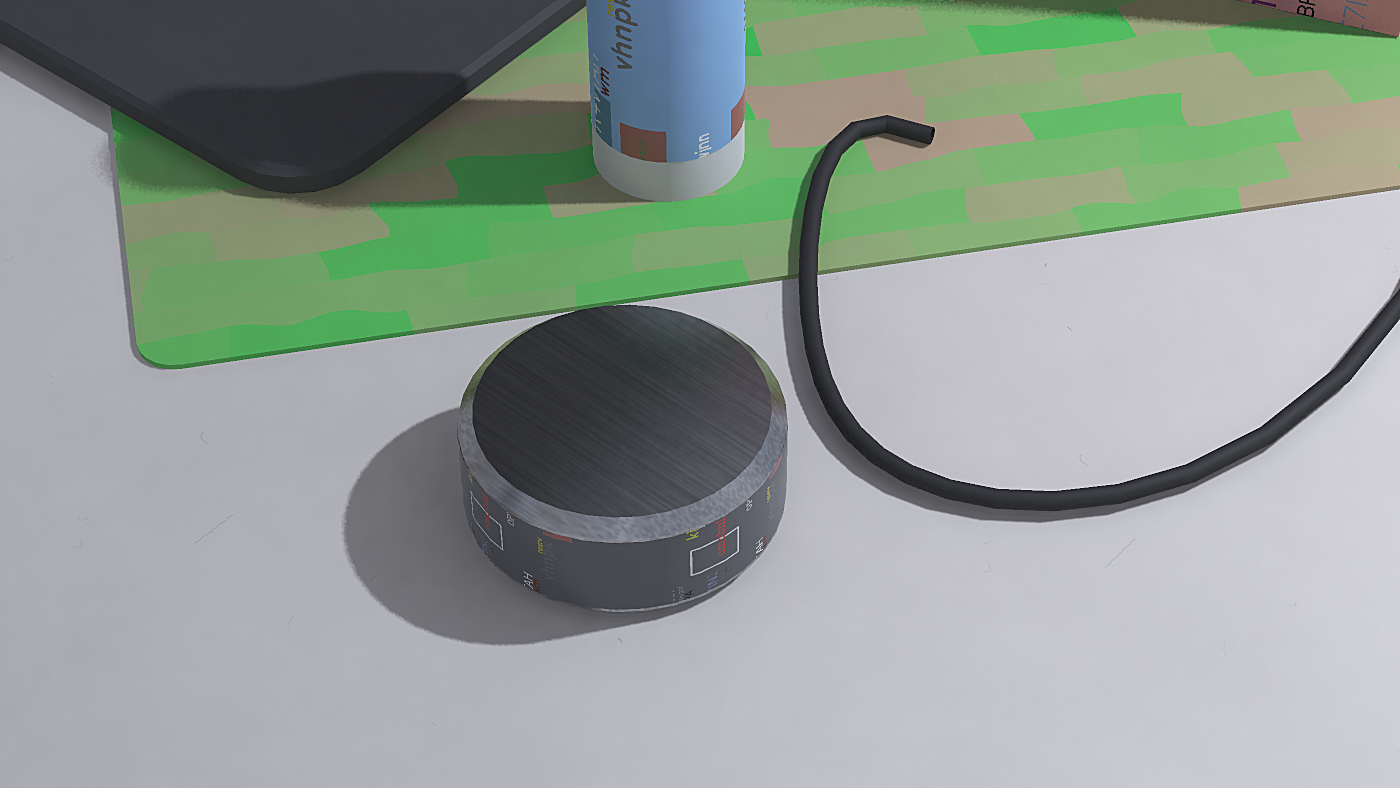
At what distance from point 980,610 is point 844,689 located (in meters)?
0.044

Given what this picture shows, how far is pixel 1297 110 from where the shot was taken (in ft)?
2.999

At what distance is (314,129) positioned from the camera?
0.896 metres

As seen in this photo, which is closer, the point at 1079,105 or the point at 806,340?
the point at 806,340

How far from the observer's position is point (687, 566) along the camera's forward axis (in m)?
0.765

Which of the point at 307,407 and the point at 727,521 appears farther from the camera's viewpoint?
the point at 307,407

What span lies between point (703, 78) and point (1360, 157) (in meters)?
0.200

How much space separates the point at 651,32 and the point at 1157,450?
0.181 meters

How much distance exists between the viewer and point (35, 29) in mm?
930

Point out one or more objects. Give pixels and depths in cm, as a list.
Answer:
- can [623,457]: 76.7 cm

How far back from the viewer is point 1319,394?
82.2 cm

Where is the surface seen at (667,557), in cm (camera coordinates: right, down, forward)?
(-0.8, 4.1, 75.9)

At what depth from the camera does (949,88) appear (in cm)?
92.3

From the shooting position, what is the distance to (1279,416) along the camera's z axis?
815 millimetres

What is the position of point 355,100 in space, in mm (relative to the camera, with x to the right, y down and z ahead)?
(-103, -87, 905)

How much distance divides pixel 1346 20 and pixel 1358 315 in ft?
0.424

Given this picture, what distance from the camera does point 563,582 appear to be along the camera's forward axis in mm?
767
